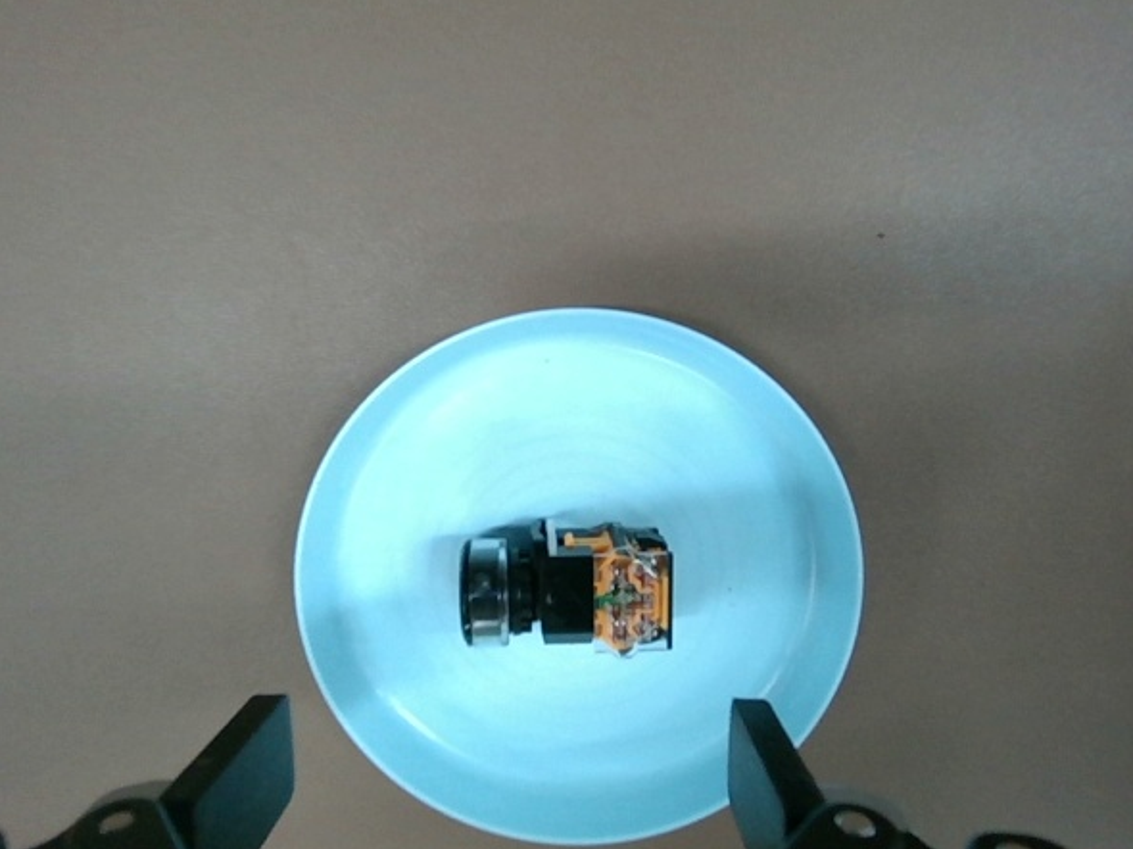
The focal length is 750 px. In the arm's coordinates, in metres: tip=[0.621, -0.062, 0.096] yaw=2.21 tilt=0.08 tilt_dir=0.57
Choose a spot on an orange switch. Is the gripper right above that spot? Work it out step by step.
Orange switch: at (569, 586)
Where the gripper would land: (525, 619)
Offset right in the picture ≈ 0.014 m
Offset up in the picture ≈ 0.011 m
Picture right, in the arm's axes = (cos(yaw), sin(yaw)) = (cos(2.21), sin(2.21)) = (-0.597, 0.803)
Picture up, in the arm's axes = (-sin(yaw), cos(yaw)) = (-0.803, -0.597)
Move = offset right × picture right + offset up × picture up = 0.014 × (-0.597, 0.803) + 0.011 × (-0.803, -0.597) = (-0.017, 0.005) m
Goal = tip + move = (0.621, -0.062) + (-0.017, 0.005) = (0.604, -0.057) m
Length of the move = √((-0.017)² + 0.005²) = 0.018 m
Lined up (within 0.02 m)? 0.018 < 0.02, so yes
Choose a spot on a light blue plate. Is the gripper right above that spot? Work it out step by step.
Light blue plate: at (569, 421)
Where the gripper would land: (525, 619)
Offset right in the picture ≈ 0.016 m
Offset up in the picture ≈ 0.059 m
Picture right, in the arm's axes = (cos(yaw), sin(yaw)) = (cos(2.21), sin(2.21)) = (-0.597, 0.803)
Picture up, in the arm's axes = (-sin(yaw), cos(yaw)) = (-0.803, -0.597)
Move = offset right × picture right + offset up × picture up = 0.016 × (-0.597, 0.803) + 0.059 × (-0.803, -0.597) = (-0.057, -0.022) m
Goal = tip + move = (0.621, -0.062) + (-0.057, -0.022) = (0.564, -0.084) m
Length of the move = √((-0.057)² + (-0.022)²) = 0.061 m
Lined up (within 0.02 m)? 0.061 ≥ 0.02, so no
